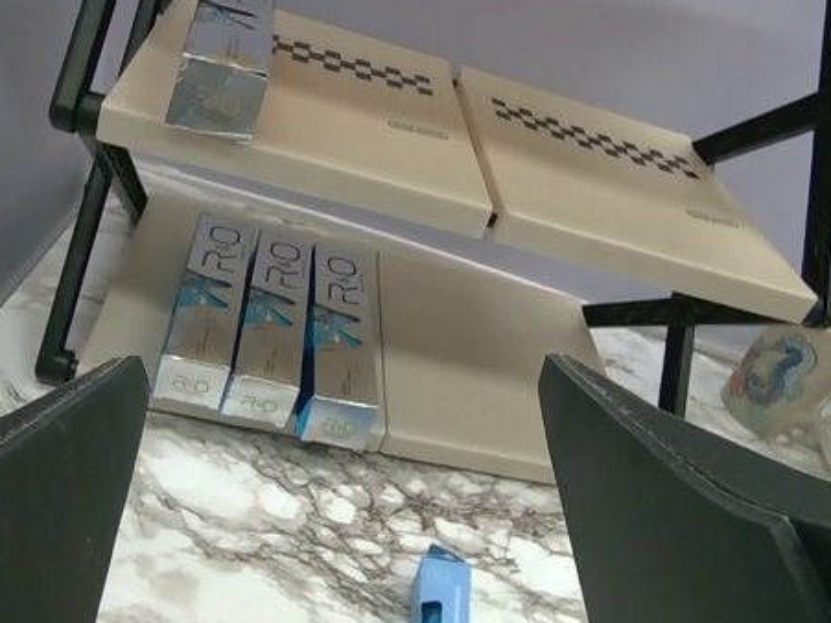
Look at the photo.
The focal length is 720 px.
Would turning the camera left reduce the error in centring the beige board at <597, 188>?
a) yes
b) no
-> b
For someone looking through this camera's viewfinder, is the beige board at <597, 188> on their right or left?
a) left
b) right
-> b
